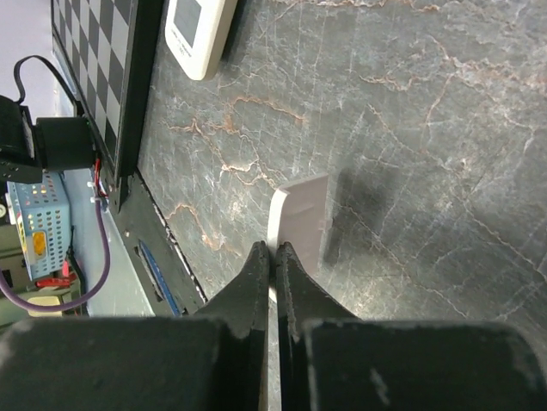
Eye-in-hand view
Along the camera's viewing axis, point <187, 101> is 263 mm out.
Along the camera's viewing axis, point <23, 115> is 403 mm out.
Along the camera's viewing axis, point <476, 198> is 114 mm out.
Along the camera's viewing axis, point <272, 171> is 196 mm out.
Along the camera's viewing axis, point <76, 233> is 750 mm out.
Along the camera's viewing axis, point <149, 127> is 332 mm out.
